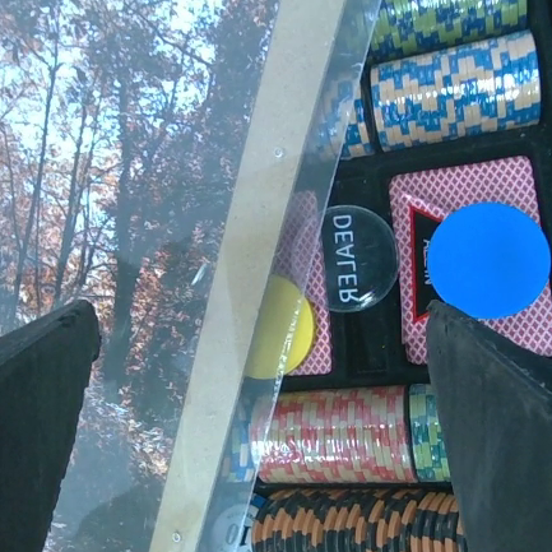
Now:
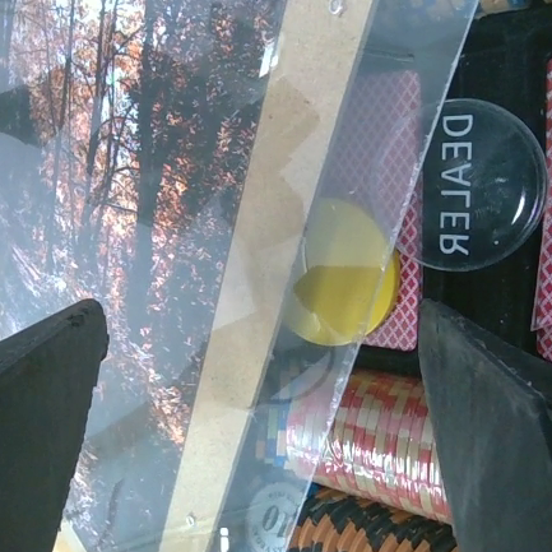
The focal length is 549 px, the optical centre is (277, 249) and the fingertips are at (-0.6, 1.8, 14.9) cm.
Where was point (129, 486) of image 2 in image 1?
[107, 535]
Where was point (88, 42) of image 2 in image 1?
[61, 174]
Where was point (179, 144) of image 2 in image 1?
[157, 242]
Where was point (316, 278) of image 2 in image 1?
[262, 326]
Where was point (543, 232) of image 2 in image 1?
[400, 283]
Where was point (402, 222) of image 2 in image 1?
[313, 284]
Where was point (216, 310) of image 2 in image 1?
[195, 355]
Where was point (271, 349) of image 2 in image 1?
[242, 378]
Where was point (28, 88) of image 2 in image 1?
out of view
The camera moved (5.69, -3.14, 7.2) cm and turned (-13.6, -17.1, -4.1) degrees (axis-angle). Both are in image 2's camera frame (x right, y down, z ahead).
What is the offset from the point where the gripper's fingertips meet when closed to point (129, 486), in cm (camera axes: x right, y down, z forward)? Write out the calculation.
Same point in image 1: (107, 535)
Lens distortion: small
With the camera's turn undone = (107, 535) rotated by (13.6, 17.1, 4.1) degrees = (270, 370)
Disparity in x = 270 − 129 = 141 px
Pixels from centre = 270 − 277 = -7 px
Depth = (focal length × move right − pixels from centre × move ahead) ÷ disparity = (549 × 5.69 − (-7) × 7.2) ÷ 141 = (3123.81 − (-50.4)) ÷ 141 = 3174.21 ÷ 141 = 22.5 cm
Right of the camera = (x − centre x) × depth ÷ focal length = (129 − 277) × 22.5 ÷ 549 = -6.1 cm
Down from the camera = (y − centre y) × depth ÷ focal length = (486 − 249) × 22.5 ÷ 549 = 9.7 cm
From the fingertips = (right, down, depth) − fingertips = (-6.1, 9.7, 22.5) − (-0.6, 1.8, 14.9) = (-5.5, 7.9, 7.6) cm
Would the fingertips close on that exact spot? no
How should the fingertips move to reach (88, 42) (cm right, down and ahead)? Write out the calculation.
Same point in image 1: (61, 174)
Lens distortion: small
With the camera's turn undone = (61, 174) rotated by (13.6, 17.1, 4.1) degrees = (238, 34)
Disparity in x = 238 − 88 = 150 px
Pixels from centre = 238 − 277 = -39 px
Depth = (focal length × move right − pixels from centre × move ahead) ÷ disparity = (549 × 5.69 − (-39) × 7.2) ÷ 150 = (3123.81 − (-280.8)) ÷ 150 = 3404.61 ÷ 150 = 22.7 cm
Right of the camera = (x − centre x) × depth ÷ focal length = (88 − 277) × 22.7 ÷ 549 = -7.8 cm
Down from the camera = (y − centre y) × depth ÷ focal length = (42 − 249) × 22.7 ÷ 549 = -8.6 cm
From the fingertips = (right, down, depth) − fingertips = (-7.8, -8.6, 22.7) − (-0.6, 1.8, 14.9) = (-7.2, -10.4, 7.8) cm
Would the fingertips close on that exact spot? no
